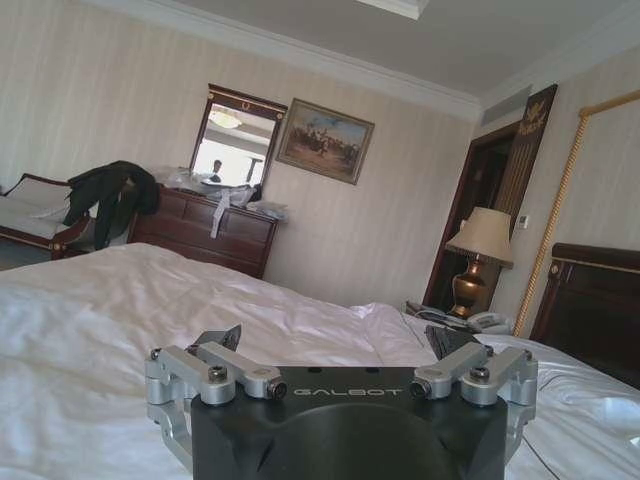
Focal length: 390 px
(1) please estimate depth for point (264, 222)
Use centimeters. A rough figure will do. Say it as you would aloud.
Solution: three hundred thirty centimetres
(2) please estimate depth for point (109, 277)
Use centimeters. A rough figure will do. Say it as you would aloud.
Solution: one hundred nineteen centimetres
(3) please estimate depth for point (372, 242)
Use centimeters. A rough figure will do. Say it as you would aloud.
Solution: three hundred eighty-seven centimetres
